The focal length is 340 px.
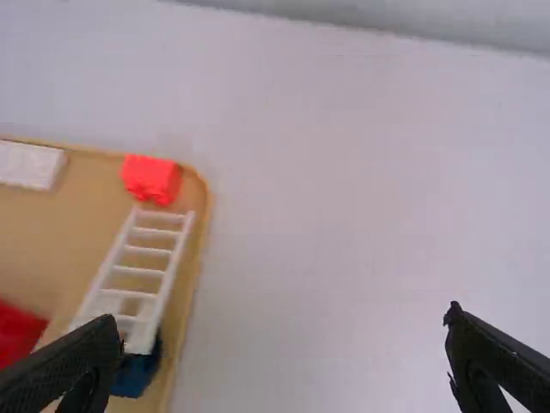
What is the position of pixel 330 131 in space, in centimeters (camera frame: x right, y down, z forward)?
(4.0, -6.6, 28.3)

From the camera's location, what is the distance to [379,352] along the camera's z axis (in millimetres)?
225

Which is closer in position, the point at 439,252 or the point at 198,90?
the point at 439,252

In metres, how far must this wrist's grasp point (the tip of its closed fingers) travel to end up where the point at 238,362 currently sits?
0.14

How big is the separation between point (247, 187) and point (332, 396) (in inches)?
6.18

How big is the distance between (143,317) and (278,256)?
9.8 centimetres

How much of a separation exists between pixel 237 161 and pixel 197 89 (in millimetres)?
79

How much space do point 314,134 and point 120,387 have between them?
0.22 meters

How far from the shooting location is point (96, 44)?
305mm

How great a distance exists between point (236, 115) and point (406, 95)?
152 millimetres

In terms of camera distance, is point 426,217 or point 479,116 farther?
point 479,116

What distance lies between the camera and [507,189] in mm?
271

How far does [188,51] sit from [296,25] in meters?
0.11

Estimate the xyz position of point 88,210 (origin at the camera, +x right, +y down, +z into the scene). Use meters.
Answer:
(-0.143, 0.000, 0.247)

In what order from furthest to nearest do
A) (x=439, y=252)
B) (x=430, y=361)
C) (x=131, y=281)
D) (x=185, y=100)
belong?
(x=185, y=100) → (x=439, y=252) → (x=430, y=361) → (x=131, y=281)

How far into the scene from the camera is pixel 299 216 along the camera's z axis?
0.838ft

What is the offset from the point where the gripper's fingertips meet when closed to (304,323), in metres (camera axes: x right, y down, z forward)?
(0.015, 0.043, 0.134)

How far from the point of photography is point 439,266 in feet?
0.81

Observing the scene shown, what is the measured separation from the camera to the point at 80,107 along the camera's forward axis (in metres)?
0.28

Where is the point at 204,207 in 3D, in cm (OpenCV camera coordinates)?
(-5.8, -0.1, 24.7)

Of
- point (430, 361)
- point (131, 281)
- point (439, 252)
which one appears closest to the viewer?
point (131, 281)

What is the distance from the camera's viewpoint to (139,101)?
0.28 meters

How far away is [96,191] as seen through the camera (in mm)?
252

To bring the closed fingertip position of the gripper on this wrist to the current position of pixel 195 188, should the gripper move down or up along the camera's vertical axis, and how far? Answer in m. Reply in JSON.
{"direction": "up", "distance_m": 0.051}

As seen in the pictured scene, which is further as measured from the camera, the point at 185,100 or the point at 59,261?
the point at 185,100

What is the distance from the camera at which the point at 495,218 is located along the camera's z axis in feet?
0.86

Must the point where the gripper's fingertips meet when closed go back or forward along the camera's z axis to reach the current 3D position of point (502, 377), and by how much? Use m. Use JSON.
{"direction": "back", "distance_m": 0.024}
